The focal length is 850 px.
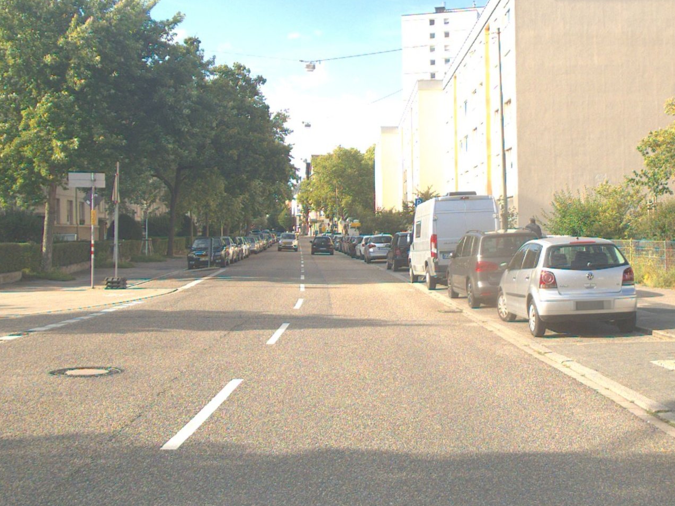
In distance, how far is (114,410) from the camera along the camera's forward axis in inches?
299

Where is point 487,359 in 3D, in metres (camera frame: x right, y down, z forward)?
(1.90, 1.29, 10.72)

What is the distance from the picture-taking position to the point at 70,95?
28.4 m

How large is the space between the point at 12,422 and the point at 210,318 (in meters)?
8.47

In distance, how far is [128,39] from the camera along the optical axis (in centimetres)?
2959

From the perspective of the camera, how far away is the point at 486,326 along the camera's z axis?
14.8 m

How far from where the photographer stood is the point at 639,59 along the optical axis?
47.5 metres

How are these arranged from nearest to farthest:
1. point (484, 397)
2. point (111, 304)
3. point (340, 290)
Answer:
point (484, 397)
point (111, 304)
point (340, 290)

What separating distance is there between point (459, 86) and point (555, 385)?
67.0 meters

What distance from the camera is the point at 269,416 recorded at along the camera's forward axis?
7442 millimetres

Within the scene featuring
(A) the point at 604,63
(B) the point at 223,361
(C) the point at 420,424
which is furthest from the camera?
(A) the point at 604,63

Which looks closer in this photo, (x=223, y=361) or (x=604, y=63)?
(x=223, y=361)

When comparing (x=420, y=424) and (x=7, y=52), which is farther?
(x=7, y=52)

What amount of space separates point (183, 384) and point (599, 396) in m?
4.13

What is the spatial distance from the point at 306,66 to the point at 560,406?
33363 millimetres

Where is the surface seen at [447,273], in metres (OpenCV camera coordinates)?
(3.04, 0.53, 23.53)

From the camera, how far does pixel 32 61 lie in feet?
95.2

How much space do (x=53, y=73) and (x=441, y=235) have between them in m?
14.0

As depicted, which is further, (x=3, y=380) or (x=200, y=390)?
(x=3, y=380)

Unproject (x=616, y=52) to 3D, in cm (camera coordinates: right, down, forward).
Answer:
(1593, -1095, 4759)

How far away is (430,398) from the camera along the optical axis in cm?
825

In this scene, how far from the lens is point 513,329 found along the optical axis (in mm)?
13975

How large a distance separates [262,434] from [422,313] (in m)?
10.5
